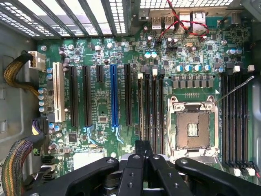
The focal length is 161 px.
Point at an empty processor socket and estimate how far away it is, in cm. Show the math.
Position in the image: (192, 130)
Edge pixels: (193, 111), (193, 148)
Size in pixels = 148 - 111 = 37 px
Actual size ≈ 5.6 cm
Depth = focal length * actual size / size in pixels = 161 * 5.6 / 37 = 24.4 cm
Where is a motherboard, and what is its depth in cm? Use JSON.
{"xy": [102, 90], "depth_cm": 24.3}
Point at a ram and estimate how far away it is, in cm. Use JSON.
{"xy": [154, 110], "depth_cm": 23.8}
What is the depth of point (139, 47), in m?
0.241
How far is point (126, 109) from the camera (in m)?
0.235
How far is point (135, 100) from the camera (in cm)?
24.1
